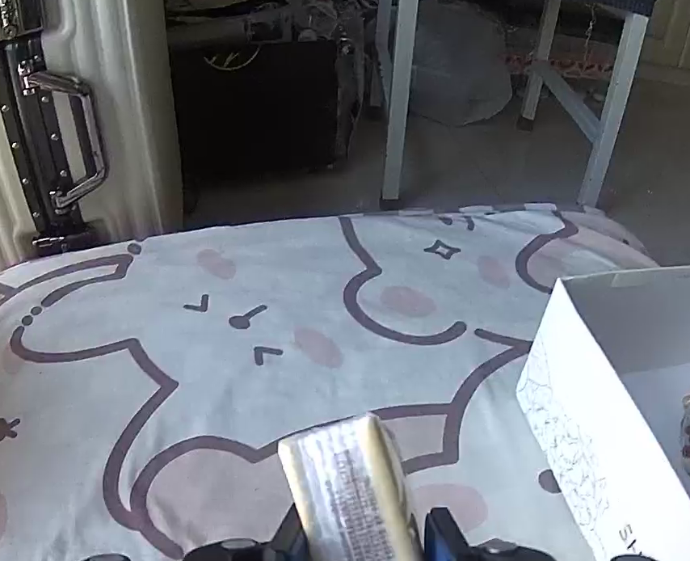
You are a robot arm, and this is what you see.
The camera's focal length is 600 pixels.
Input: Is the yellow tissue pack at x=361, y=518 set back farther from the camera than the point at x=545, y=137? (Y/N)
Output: N
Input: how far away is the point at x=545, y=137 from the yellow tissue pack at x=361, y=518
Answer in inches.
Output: About 48.9 inches.
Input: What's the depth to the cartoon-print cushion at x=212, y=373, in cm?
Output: Roughly 46.4 centimeters.
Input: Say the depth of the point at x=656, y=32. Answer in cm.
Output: About 156.1 centimeters from the camera.
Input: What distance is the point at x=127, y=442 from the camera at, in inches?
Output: 16.2 inches, roughly.
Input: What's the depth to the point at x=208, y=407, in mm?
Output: Somewhere near 438 millimeters.
